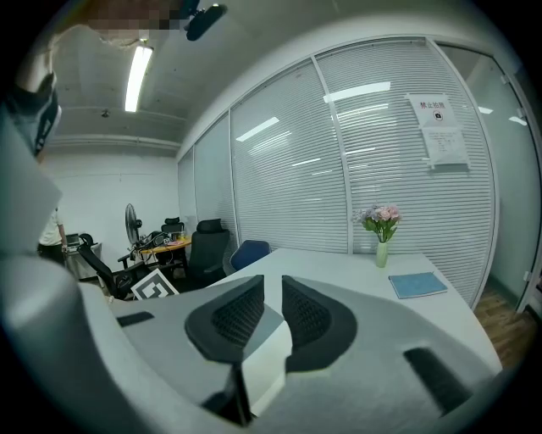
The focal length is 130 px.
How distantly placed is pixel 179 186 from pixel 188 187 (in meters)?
0.696

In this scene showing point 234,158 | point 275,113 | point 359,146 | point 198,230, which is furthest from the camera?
point 198,230

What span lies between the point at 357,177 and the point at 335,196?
7.05 inches

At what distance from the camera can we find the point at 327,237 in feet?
2.701

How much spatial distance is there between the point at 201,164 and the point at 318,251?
2012mm

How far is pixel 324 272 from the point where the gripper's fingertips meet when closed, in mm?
583

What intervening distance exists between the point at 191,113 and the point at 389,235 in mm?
3606

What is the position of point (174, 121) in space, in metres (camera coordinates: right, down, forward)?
(-2.443, -2.276, 2.268)

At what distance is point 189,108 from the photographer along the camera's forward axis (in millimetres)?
2181

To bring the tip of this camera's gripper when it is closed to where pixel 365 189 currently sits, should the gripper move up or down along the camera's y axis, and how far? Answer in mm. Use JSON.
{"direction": "up", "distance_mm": 197}

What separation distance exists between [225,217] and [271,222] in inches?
26.42

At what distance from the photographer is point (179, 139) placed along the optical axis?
8.186 feet

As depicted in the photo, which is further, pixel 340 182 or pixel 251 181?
pixel 251 181

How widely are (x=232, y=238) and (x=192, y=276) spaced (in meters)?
0.627

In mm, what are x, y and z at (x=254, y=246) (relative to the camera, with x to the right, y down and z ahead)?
(-156, 280, 1066)

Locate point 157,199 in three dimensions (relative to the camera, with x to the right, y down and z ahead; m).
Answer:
(-2.662, -0.321, 2.334)

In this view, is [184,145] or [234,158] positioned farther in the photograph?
[184,145]

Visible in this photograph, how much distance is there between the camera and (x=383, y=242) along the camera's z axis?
1.609 ft

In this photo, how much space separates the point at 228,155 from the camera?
1355 mm

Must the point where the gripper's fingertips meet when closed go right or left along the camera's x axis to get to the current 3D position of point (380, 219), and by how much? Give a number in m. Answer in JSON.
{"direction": "right", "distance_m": 0.479}

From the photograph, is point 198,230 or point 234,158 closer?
point 234,158

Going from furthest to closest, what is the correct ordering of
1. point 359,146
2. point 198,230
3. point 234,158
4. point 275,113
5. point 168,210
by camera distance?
point 168,210 → point 198,230 → point 234,158 → point 275,113 → point 359,146

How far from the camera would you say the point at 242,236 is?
1332 millimetres

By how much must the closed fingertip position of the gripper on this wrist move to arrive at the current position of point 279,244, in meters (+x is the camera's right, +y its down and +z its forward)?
(0.067, 0.209, 0.952)

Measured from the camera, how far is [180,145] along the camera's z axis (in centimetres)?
243.0

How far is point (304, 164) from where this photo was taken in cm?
86.6

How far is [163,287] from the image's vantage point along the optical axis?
0.165m
